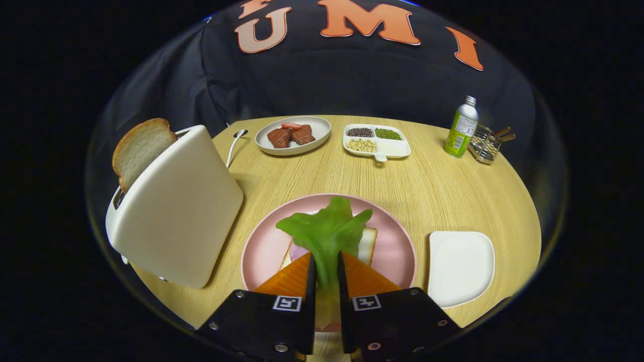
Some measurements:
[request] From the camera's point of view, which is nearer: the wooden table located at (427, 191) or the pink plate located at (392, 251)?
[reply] The nearer one is the pink plate.
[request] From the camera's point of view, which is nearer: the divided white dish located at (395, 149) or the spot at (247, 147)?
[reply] The nearer one is the divided white dish located at (395, 149).
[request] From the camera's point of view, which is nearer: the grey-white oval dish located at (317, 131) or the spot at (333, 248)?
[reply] The nearer one is the spot at (333, 248).
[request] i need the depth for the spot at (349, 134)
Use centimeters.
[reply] About 40.4 cm from the camera.
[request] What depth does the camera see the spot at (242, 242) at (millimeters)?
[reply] Maybe 206 mm.
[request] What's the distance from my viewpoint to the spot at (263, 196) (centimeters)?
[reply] Roughly 27.4 cm.
